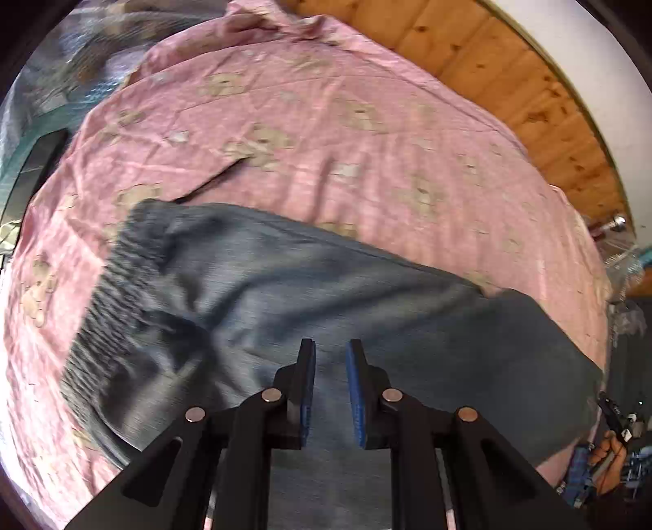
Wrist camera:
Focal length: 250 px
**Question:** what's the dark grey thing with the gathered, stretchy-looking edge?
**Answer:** a piece of clothing, probably pants

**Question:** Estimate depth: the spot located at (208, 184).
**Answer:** 192 millimeters

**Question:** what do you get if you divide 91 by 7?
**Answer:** 91 divided by 7 is 13.

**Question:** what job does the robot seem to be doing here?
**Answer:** It looks like it's handling or folding a piece of clothing.

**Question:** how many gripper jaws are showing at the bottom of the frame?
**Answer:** There are two gripper jaws.

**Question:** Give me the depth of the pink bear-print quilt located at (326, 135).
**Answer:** 244 millimeters

